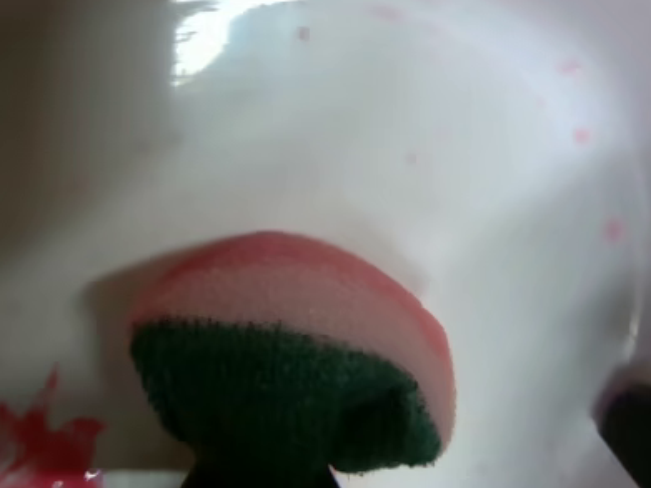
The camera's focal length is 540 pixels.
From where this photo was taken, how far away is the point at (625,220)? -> 11.7 cm, roughly.
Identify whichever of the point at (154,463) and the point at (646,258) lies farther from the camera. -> That would be the point at (646,258).
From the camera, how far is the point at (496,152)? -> 10.1 cm.
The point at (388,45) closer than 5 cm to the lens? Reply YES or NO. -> NO
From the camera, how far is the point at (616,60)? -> I'd estimate 9.7 cm.
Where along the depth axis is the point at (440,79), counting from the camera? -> The camera is 9.2 cm from the point at (440,79).
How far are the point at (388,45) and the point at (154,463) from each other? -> I'd say 8.1 cm.
